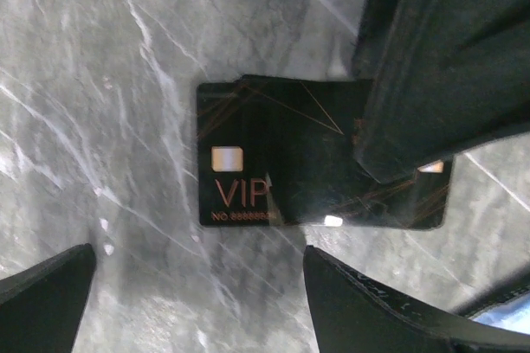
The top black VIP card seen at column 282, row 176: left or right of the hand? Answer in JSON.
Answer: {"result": "right"}
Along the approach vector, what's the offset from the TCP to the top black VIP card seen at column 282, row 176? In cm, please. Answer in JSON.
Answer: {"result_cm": 2.1}
